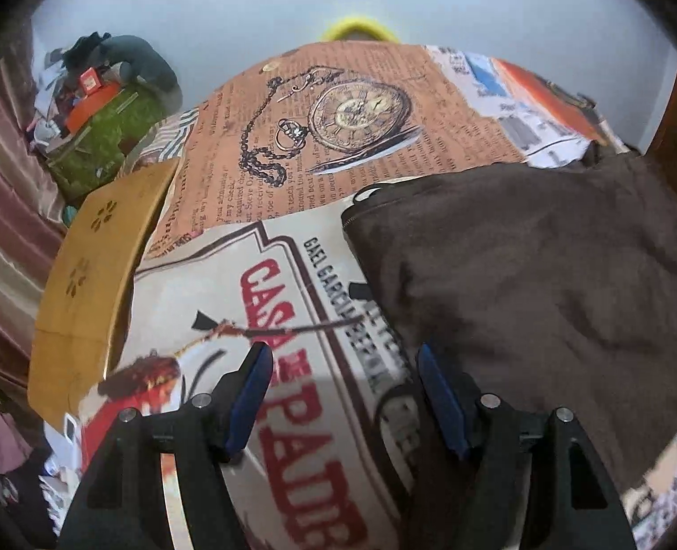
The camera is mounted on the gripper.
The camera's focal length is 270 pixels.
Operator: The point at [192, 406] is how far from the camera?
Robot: approximately 2.8 inches
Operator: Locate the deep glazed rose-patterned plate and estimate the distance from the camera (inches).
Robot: not found
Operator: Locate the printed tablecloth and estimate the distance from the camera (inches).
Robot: [344, 123], 13.5 inches
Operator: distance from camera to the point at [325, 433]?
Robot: approximately 5.4 inches
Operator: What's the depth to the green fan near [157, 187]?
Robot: no green fan in this image
